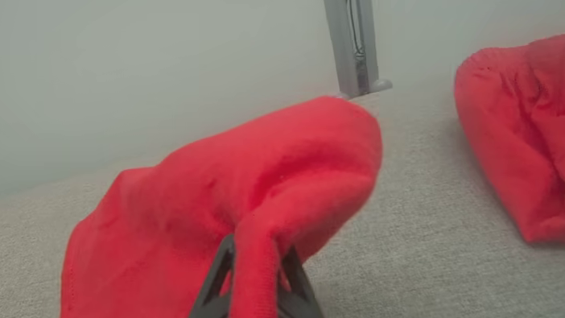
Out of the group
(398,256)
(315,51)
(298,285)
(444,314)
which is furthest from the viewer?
(315,51)

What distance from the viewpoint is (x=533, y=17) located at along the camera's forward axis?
67.0 centimetres

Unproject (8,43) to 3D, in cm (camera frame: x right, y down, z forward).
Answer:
(-44.4, -18.9, 63.2)

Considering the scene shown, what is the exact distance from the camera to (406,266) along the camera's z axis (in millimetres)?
222

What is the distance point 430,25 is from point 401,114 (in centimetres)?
37.8

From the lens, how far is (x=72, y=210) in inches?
14.82

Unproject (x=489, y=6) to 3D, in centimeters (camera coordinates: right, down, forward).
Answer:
(31.6, -23.0, 66.2)

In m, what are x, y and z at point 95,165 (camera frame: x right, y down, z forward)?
(-0.360, 0.012, 0.742)

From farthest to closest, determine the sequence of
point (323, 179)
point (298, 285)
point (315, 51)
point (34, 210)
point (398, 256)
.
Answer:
1. point (315, 51)
2. point (34, 210)
3. point (398, 256)
4. point (323, 179)
5. point (298, 285)

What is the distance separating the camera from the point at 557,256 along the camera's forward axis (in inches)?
8.19

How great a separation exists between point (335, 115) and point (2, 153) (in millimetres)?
815

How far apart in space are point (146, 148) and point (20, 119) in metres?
0.227

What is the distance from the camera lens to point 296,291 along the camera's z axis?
0.079 metres

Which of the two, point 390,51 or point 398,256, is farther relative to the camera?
point 390,51

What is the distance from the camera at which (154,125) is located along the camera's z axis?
0.715 metres

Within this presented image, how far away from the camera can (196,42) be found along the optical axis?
65.4 cm

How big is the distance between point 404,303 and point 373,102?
23.3cm

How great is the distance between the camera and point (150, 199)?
132 millimetres

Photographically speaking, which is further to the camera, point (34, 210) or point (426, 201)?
point (34, 210)

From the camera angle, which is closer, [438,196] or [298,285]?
[298,285]

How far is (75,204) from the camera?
384mm

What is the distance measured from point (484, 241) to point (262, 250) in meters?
0.187

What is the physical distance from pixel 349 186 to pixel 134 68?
64.1 cm
